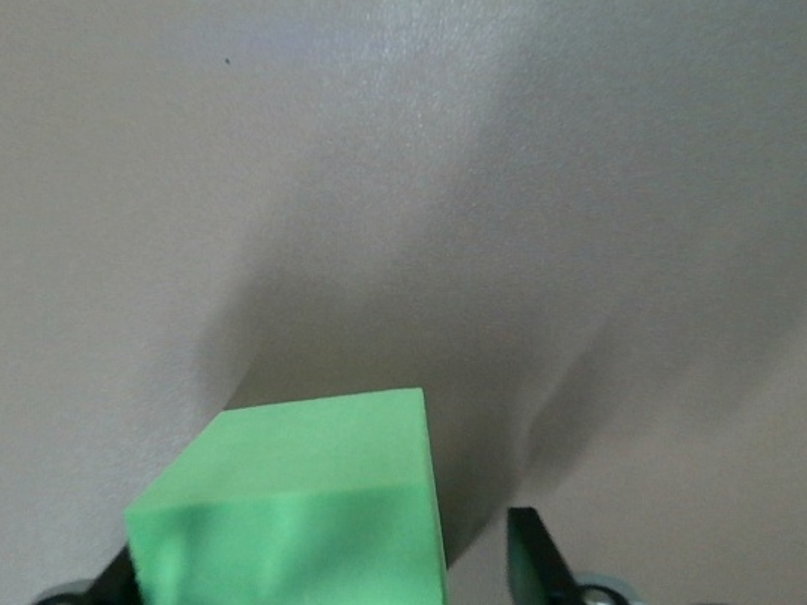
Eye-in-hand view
The scene depth at the green block at column 286, row 541 is 4.2 inches.
